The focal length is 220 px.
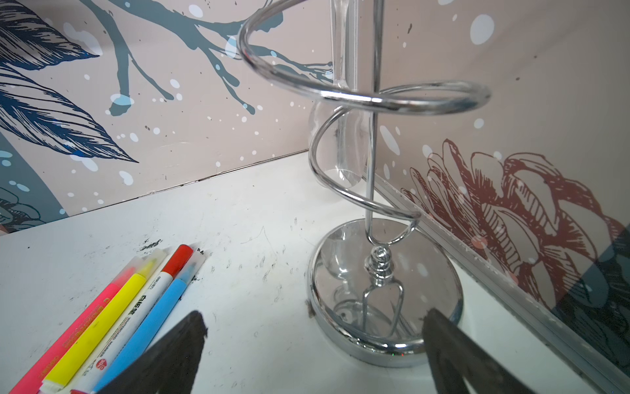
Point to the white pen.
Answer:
(135, 309)

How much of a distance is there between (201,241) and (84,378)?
15.1 cm

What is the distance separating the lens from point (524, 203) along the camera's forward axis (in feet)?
0.738

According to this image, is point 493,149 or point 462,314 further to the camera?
point 493,149

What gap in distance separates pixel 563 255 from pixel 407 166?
0.688 ft

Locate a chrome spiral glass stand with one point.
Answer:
(340, 345)

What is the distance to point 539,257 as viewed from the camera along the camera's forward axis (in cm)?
22.7

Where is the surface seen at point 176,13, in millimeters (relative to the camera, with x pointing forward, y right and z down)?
(348, -217, -266)

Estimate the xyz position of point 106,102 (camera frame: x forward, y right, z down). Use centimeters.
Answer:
(36.7, -34.5, -14.3)

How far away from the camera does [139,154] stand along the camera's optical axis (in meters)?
0.416

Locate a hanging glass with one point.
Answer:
(340, 146)

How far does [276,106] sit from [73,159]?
0.369 metres

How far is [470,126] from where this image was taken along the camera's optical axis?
252mm

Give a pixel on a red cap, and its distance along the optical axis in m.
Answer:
[177,259], 0.264 m

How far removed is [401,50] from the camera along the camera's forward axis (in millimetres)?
314

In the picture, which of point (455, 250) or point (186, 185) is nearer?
point (455, 250)

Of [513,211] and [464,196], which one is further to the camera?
[464,196]

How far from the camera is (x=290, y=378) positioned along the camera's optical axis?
175mm

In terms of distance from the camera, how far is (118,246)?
1.015ft

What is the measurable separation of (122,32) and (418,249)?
0.504 m

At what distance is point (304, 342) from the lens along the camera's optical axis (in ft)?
0.635
